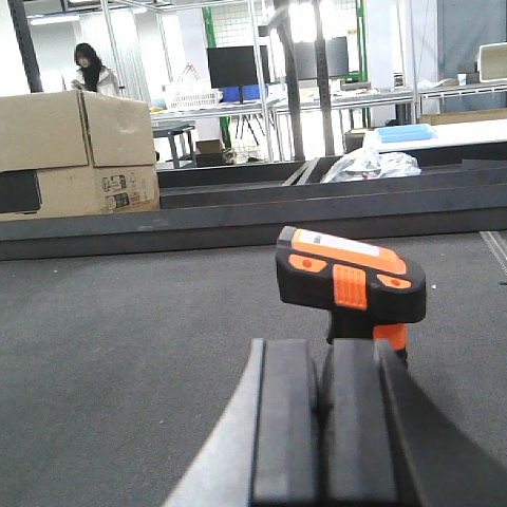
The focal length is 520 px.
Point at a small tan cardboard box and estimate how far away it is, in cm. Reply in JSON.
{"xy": [81, 145], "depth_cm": 94.0}
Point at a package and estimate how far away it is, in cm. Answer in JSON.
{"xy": [363, 164], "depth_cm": 163.5}
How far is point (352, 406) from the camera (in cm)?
9.1
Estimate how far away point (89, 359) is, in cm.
61.0
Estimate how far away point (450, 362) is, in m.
0.521
